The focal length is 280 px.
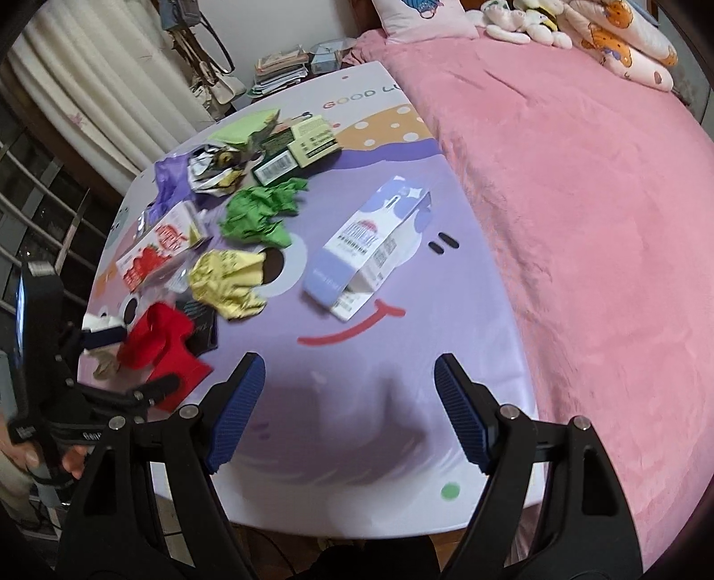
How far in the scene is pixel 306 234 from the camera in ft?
0.845

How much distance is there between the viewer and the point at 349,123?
12.69 inches

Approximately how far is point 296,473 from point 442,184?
278 mm

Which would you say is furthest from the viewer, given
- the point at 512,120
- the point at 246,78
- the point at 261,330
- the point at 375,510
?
the point at 246,78

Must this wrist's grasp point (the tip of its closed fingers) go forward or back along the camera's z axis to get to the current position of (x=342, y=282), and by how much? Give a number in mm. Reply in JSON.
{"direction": "forward", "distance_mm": 58}

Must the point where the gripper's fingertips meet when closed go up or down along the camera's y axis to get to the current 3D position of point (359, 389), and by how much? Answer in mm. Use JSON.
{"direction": "down", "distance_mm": 41}

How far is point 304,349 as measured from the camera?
209 millimetres

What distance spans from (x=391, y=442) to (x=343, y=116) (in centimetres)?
38.2

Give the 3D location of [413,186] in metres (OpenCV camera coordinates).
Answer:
(0.050, -0.073, 0.202)

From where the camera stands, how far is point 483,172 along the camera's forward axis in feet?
1.306

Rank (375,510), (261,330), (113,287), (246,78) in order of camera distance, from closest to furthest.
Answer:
(375,510), (261,330), (113,287), (246,78)

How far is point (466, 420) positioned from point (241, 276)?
0.209 m

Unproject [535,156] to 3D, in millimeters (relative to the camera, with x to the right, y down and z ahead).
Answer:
(342, -228, 383)

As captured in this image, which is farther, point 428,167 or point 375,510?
point 428,167

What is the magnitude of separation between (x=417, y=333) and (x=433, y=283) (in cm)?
4.0

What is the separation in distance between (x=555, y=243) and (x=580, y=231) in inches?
2.42

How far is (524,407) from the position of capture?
143 millimetres

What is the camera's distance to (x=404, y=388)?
17.6cm

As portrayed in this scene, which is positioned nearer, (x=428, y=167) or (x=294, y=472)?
(x=294, y=472)

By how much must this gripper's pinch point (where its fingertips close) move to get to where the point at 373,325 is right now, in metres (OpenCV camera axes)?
(0.017, -0.003, 0.072)

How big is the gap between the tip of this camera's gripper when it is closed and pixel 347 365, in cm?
7.0

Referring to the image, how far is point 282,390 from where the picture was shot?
0.655ft

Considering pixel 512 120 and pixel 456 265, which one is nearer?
pixel 456 265

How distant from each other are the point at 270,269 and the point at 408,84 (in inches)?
24.75

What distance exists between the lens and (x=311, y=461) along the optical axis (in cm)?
16.9

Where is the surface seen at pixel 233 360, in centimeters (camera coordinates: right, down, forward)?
(-10.4, 7.2, 22.3)

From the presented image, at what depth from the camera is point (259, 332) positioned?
8.94 inches
